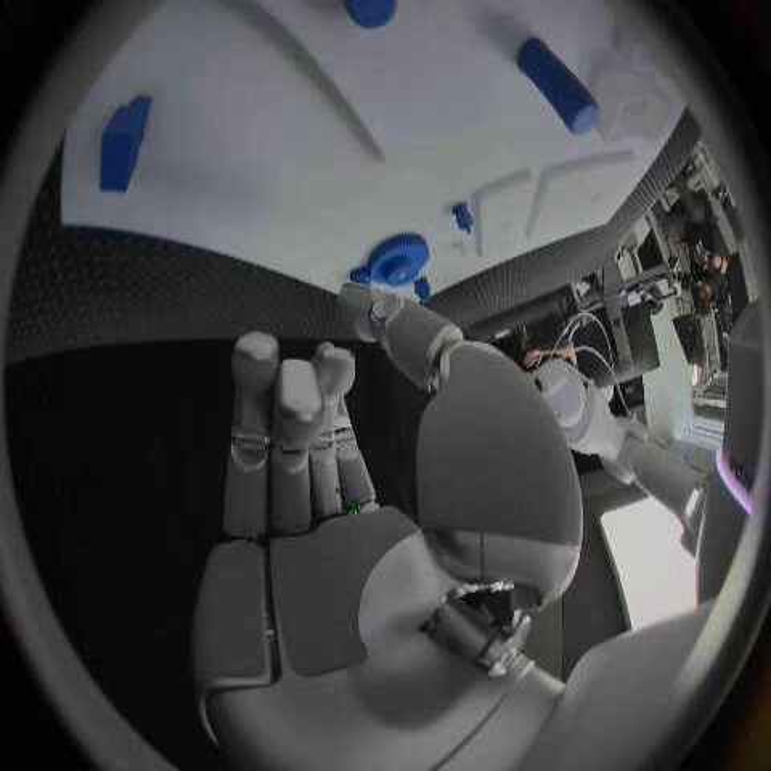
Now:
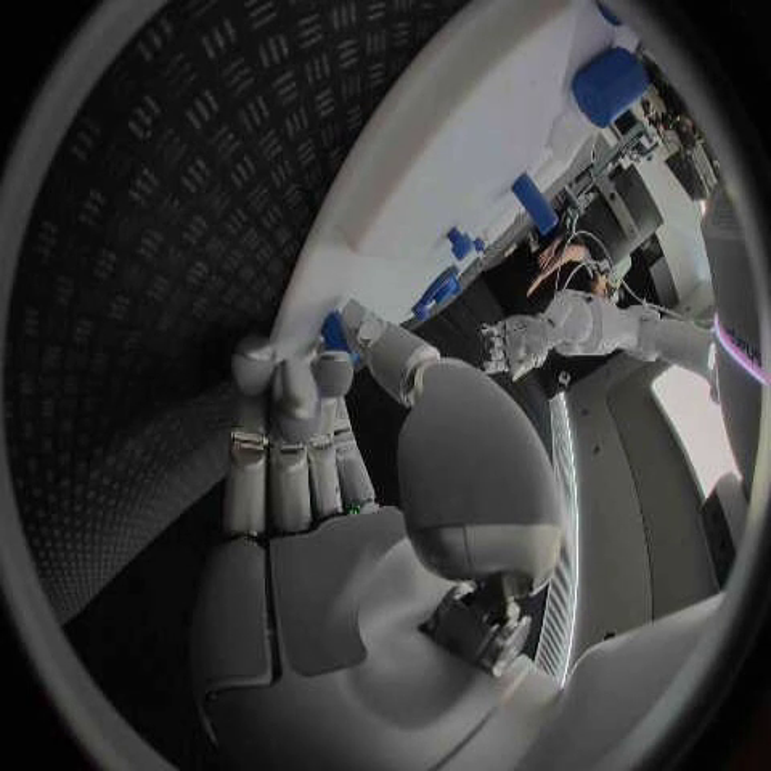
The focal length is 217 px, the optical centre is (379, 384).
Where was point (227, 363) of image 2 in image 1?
on the gripper
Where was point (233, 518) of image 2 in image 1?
on the gripper
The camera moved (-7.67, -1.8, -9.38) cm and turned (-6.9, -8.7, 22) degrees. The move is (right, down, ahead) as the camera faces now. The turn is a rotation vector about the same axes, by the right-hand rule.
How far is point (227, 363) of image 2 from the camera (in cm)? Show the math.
Match in image 1: it moves with the camera, so can't triangulate
Depth ≈ 8.8 cm
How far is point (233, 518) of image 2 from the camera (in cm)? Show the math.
Match in image 1: it moves with the camera, so can't triangulate
Depth ≈ 6.8 cm
